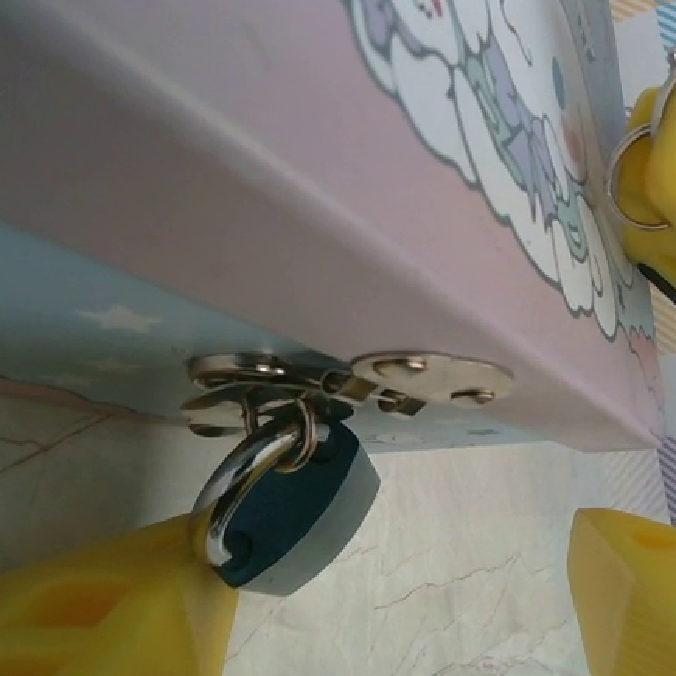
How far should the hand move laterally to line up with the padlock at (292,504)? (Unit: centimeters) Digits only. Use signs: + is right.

-1.5

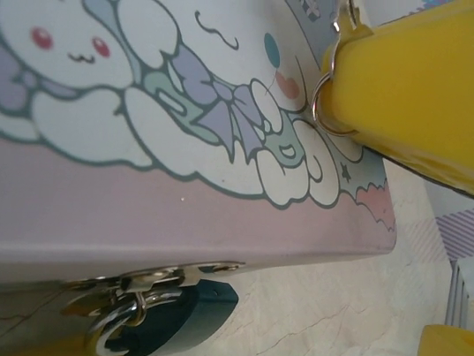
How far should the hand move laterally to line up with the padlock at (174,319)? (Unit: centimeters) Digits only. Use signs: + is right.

-2.4

